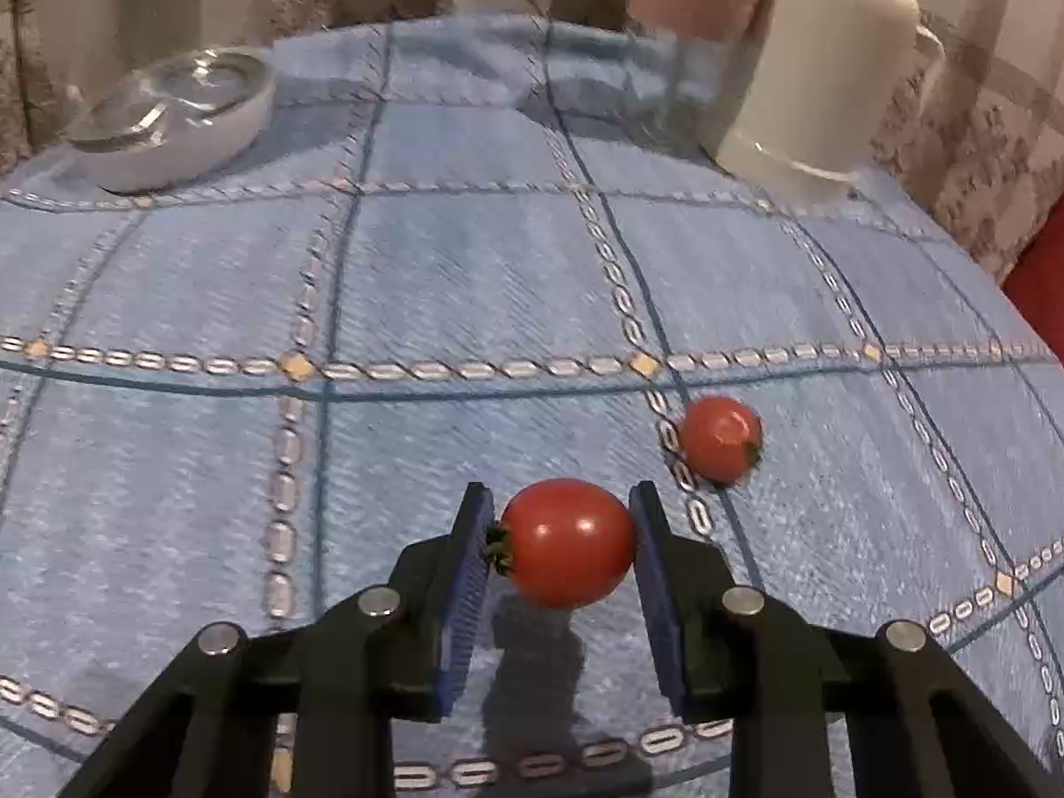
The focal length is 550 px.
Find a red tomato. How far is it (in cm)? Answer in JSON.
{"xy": [563, 539], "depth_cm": 10.6}
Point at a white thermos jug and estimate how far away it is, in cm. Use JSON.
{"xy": [799, 106], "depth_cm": 31.2}
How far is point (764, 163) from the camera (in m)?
0.34
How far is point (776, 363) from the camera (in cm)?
21.9
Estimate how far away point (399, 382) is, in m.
0.18
